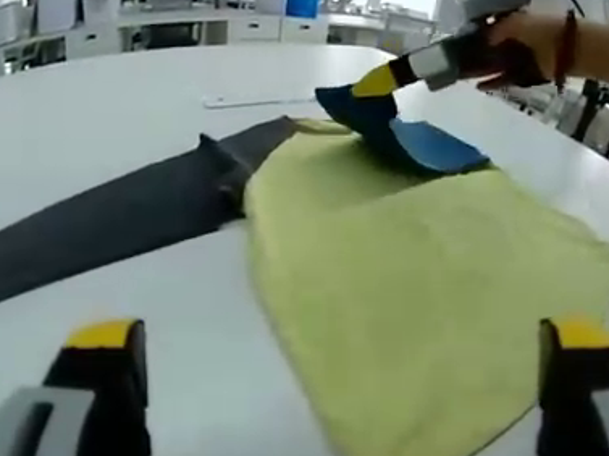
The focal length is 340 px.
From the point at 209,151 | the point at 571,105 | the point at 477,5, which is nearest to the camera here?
the point at 477,5

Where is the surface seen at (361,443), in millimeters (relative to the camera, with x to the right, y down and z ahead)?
(25, 112, 148)

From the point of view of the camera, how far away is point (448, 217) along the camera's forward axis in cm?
31.3

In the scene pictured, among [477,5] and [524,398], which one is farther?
[477,5]

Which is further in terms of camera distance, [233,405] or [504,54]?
[504,54]

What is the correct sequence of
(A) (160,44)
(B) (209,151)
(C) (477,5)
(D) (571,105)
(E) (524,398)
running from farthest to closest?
1. (A) (160,44)
2. (D) (571,105)
3. (B) (209,151)
4. (C) (477,5)
5. (E) (524,398)

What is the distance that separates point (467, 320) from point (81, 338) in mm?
224

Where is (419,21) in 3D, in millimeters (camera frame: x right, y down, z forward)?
(953, -1731, 2387)

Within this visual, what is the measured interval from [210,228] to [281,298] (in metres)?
0.09

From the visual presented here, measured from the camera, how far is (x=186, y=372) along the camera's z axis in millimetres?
174

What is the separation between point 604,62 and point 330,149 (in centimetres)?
31.7

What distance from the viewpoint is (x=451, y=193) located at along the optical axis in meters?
0.35

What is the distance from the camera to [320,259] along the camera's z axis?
0.839ft

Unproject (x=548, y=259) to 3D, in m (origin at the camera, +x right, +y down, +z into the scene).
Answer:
(0.231, 0.038, 0.266)

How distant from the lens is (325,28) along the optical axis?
2361 mm

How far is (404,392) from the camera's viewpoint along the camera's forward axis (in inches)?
6.82

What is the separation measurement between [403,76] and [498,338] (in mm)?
221

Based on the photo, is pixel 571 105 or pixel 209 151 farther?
pixel 571 105

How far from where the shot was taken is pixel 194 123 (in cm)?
44.4

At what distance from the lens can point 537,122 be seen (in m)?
0.66

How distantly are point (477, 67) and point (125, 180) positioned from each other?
35.3cm

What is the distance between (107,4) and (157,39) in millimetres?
1076

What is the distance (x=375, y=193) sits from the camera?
33.5 cm
